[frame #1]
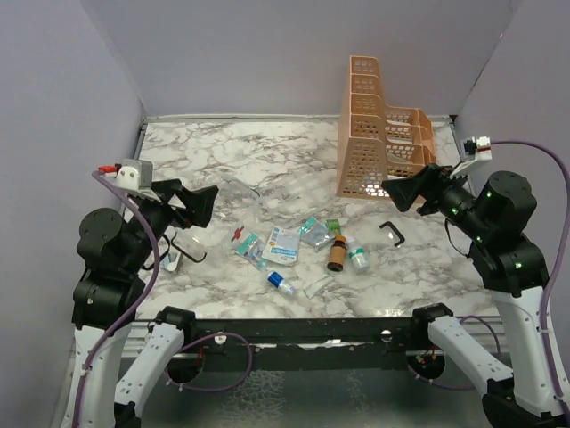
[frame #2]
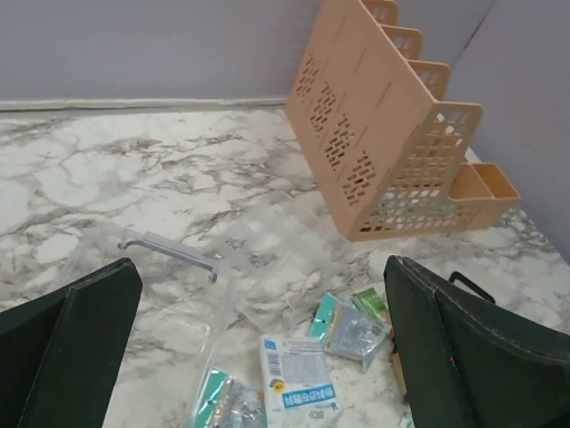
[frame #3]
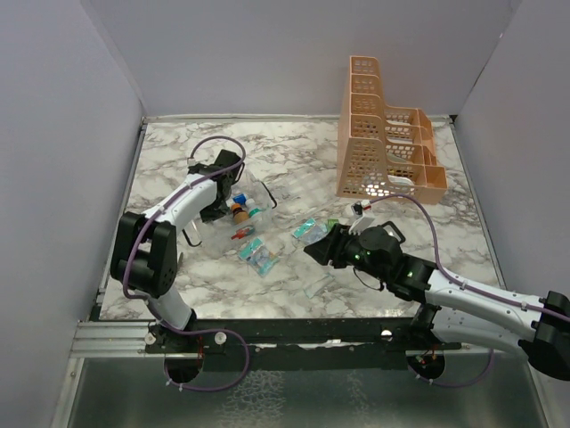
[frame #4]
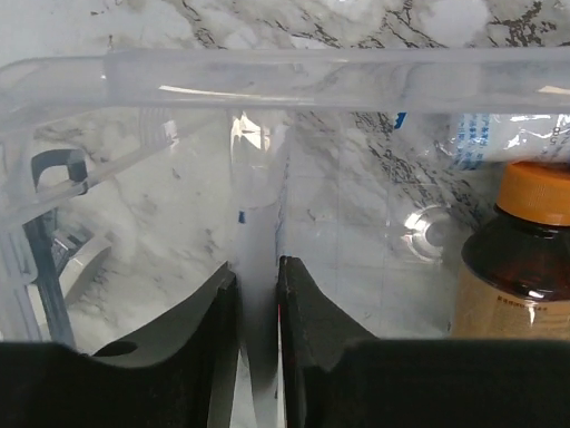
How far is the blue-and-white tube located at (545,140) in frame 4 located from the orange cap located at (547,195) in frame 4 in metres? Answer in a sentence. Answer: I get 0.018 meters.
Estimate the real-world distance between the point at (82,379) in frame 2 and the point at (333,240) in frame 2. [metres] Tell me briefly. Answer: Somewhere around 0.592 meters.
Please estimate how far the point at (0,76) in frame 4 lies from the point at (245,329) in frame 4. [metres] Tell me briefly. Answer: Straight line: 0.086 meters.
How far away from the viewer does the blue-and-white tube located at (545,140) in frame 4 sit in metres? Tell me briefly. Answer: 0.140 meters from the camera.
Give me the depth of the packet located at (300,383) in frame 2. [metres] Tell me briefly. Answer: Roughly 0.499 meters.
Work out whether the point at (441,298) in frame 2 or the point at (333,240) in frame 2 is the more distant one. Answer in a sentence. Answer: That's the point at (333,240) in frame 2.
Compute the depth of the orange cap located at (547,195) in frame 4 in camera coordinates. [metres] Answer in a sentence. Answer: It's about 0.144 meters away.
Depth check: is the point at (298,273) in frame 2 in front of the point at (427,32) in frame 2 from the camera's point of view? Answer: Yes.
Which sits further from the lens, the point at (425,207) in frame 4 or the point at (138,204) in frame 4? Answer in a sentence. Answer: The point at (138,204) in frame 4 lies farther out.
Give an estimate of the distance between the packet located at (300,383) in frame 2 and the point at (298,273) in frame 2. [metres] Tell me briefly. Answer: Looks like 0.166 meters.
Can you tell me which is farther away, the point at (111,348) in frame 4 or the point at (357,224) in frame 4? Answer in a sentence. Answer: My answer is the point at (357,224) in frame 4.
